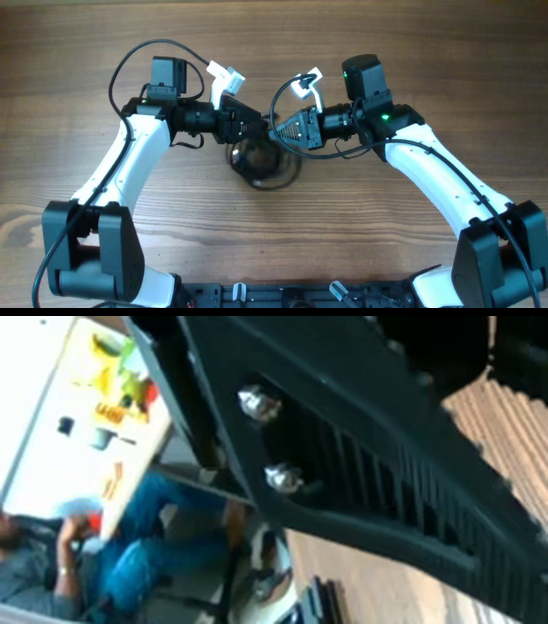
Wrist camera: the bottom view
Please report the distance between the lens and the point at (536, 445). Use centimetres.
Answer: 39.5
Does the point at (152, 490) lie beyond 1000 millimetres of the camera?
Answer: Yes
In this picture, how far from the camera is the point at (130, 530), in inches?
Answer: 100.1
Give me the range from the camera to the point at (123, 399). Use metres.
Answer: 2.381
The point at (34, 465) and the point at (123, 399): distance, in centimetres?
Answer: 44.3
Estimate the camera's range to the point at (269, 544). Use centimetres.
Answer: 254.5
